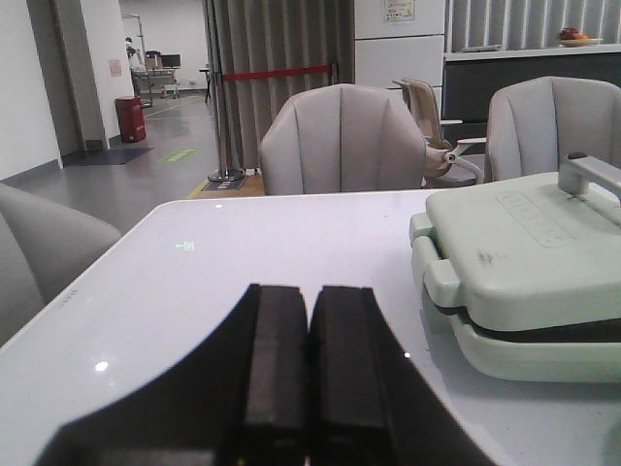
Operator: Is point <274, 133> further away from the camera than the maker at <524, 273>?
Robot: Yes
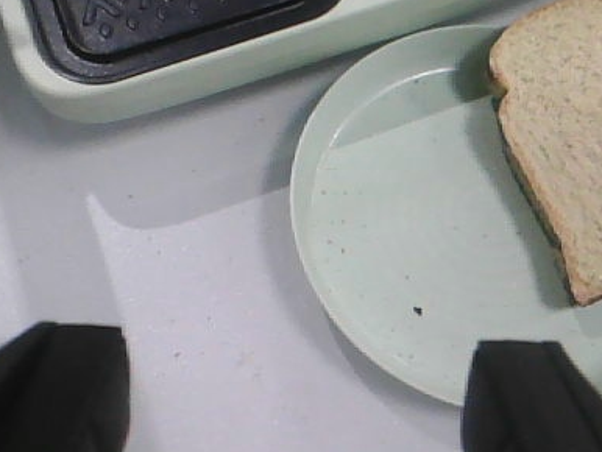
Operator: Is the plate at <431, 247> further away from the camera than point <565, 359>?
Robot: Yes
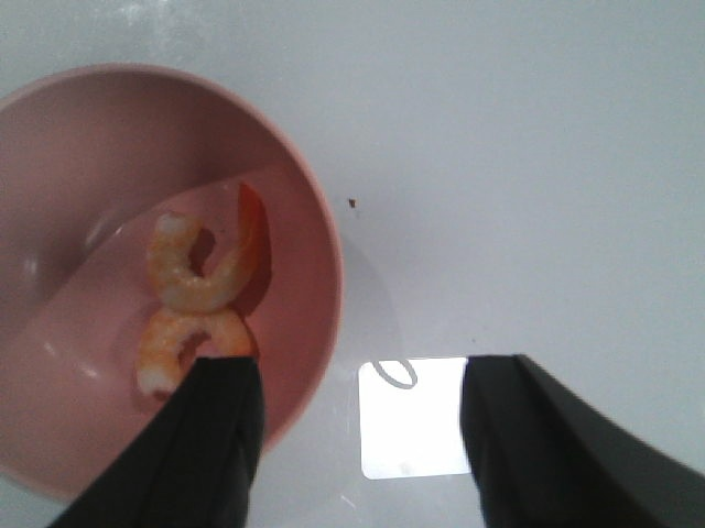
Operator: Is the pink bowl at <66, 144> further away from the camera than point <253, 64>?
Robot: No
